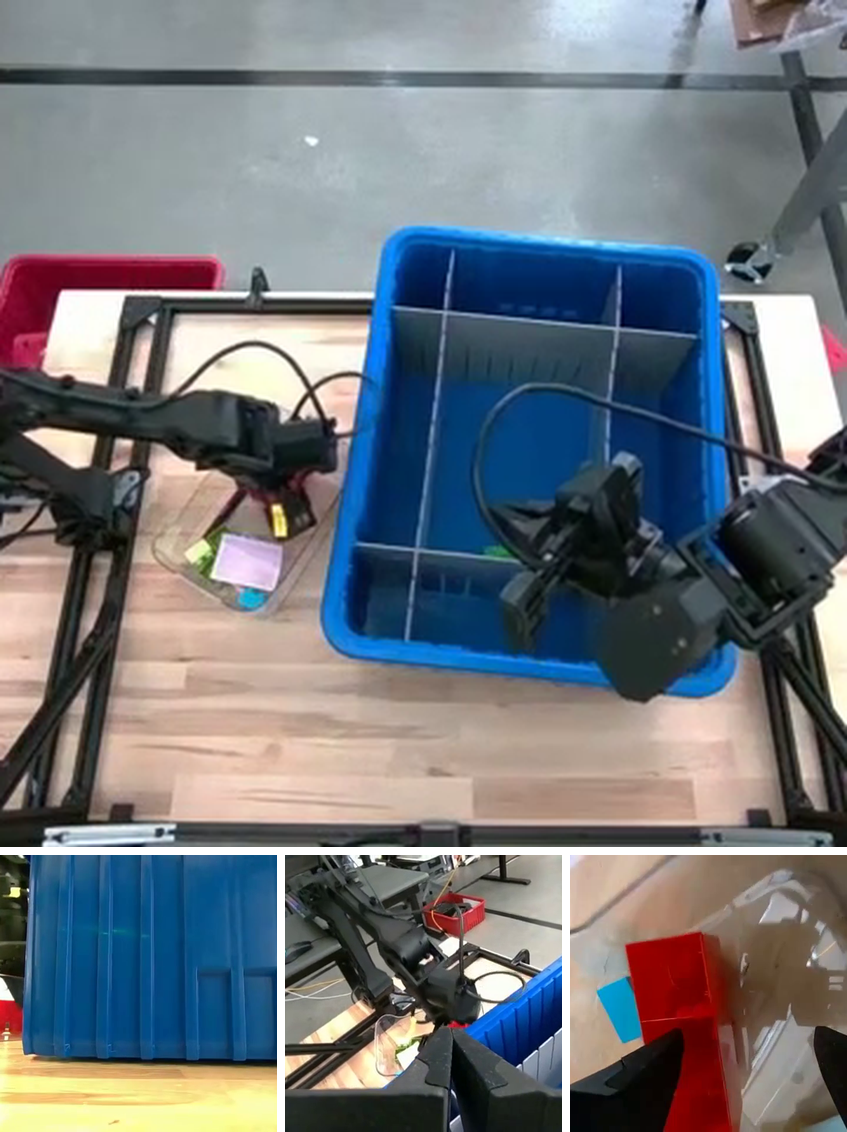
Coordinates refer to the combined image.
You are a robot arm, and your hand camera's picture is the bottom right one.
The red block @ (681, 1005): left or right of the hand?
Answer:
Left.
